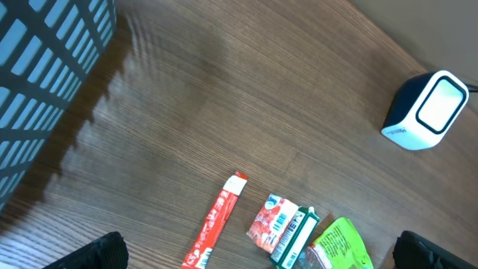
<question>Alignment to the long red packet located at (196, 261), two components please: lateral and vertical.</question>
<answer>Left: 9 cm, down: 23 cm</answer>
<question>Fingertips to the snack packet located at (276, 212): how far?</question>
<answer>28 cm</answer>
<question>Going 10 cm along the direction the fingers point: short of the long red packet located at (196, 261) still? (yes/no)</question>
<answer>Yes</answer>
